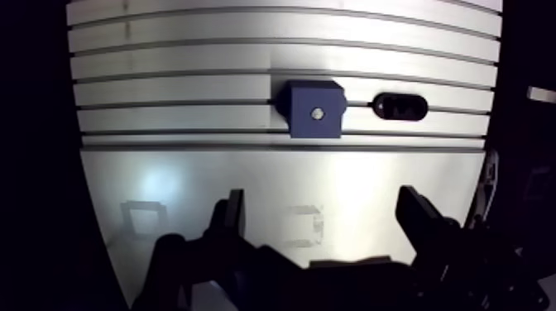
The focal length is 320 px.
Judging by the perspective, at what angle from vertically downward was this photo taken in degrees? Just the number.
21
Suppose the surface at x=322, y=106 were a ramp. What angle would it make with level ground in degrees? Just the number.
5
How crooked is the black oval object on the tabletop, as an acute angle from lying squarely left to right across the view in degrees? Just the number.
0
